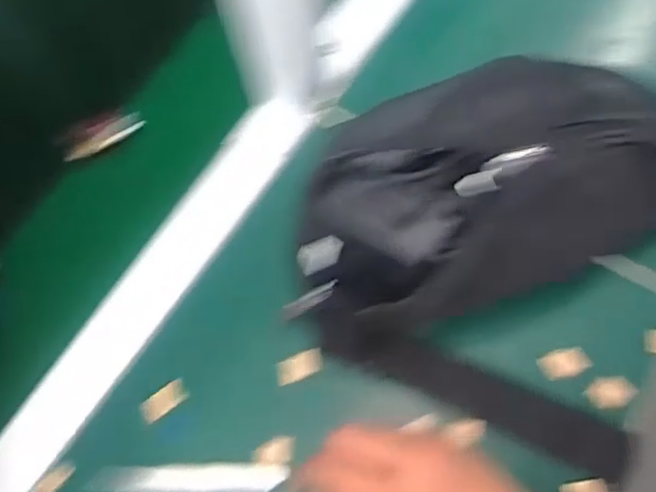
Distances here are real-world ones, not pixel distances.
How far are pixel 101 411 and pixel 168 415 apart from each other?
0.140 feet

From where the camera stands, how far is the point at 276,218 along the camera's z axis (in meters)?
0.448

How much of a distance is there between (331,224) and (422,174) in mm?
62

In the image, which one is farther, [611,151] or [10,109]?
[10,109]

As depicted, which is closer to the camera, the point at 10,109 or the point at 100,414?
the point at 100,414

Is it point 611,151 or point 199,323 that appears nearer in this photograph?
point 611,151

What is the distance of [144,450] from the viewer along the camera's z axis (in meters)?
0.408

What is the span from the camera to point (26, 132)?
704mm

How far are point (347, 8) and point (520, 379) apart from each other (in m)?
0.322

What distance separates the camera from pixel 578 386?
16.01 inches

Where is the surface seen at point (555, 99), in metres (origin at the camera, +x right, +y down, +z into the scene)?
(0.148, -0.095, 0.414)

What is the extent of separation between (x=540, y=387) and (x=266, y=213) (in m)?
0.219

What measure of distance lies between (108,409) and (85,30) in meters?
0.470

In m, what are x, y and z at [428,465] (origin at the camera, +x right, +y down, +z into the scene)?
(0.056, 0.121, 0.346)

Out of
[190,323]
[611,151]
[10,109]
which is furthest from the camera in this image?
[10,109]

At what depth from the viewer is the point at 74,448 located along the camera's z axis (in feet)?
1.351

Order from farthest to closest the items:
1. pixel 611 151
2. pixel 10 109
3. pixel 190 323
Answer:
pixel 10 109 → pixel 190 323 → pixel 611 151

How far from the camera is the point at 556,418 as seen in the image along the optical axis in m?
0.405

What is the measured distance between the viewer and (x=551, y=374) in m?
0.405

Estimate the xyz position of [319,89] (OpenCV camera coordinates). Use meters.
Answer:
(-0.006, -0.121, 0.501)

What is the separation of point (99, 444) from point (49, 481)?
1.53 inches

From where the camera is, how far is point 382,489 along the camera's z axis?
1.079 feet

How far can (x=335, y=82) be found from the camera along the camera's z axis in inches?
19.89
